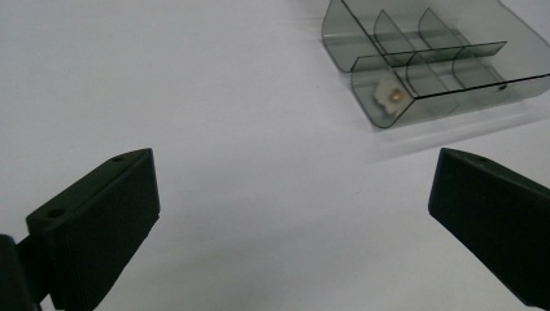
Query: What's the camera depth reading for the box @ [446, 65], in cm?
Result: 27.3 centimeters
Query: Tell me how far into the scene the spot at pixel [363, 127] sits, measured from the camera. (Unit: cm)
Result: 22.0 centimeters
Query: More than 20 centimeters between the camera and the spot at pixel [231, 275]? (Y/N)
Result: N
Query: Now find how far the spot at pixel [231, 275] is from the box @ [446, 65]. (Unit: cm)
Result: 27.4 centimeters
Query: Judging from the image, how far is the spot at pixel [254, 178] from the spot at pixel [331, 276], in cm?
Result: 7.4 centimeters
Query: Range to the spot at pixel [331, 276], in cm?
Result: 15.8 centimeters
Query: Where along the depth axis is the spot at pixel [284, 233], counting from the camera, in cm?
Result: 16.6 centimeters
